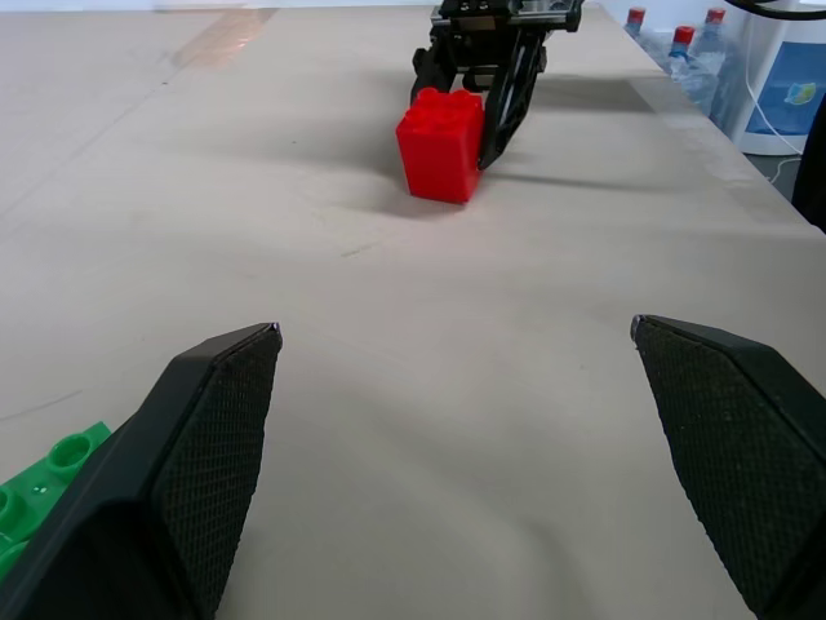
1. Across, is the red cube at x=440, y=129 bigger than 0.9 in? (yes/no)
Yes
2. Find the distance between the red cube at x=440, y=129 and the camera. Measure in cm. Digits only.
21.5
